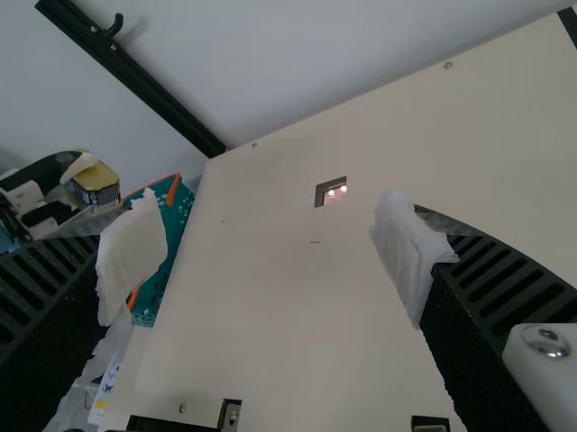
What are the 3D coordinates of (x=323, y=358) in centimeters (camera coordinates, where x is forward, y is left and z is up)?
(47.3, -4.5, -19.2)

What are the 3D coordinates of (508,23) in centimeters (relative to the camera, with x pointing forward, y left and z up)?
(59.6, -37.4, 32.7)

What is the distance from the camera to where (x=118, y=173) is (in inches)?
44.06

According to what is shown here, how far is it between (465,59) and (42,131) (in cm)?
108.2

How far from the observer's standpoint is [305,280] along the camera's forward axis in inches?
21.79

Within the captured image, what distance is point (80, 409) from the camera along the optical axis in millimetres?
1857

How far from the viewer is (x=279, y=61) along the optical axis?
28.49 inches

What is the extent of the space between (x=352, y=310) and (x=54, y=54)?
83.4cm

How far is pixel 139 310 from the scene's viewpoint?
74.6 centimetres

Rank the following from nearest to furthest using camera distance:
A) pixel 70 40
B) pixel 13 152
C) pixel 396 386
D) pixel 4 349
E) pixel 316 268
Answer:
pixel 4 349, pixel 396 386, pixel 316 268, pixel 70 40, pixel 13 152

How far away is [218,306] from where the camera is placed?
2.087ft

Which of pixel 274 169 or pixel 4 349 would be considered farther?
pixel 274 169

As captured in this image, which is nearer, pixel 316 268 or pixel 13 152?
pixel 316 268

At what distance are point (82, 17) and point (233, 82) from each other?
1.028 ft

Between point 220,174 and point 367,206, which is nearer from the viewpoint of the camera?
point 367,206

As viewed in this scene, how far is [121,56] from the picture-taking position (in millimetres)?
737

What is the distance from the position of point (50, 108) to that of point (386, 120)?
859 millimetres

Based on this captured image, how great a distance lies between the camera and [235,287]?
63.5cm

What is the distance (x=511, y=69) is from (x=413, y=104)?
0.148m

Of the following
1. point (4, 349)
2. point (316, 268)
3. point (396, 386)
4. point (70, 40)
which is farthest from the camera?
point (70, 40)

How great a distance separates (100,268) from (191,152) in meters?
0.949

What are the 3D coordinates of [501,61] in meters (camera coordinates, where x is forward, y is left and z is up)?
(0.545, -0.331, 0.240)

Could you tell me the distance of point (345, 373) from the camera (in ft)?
1.460
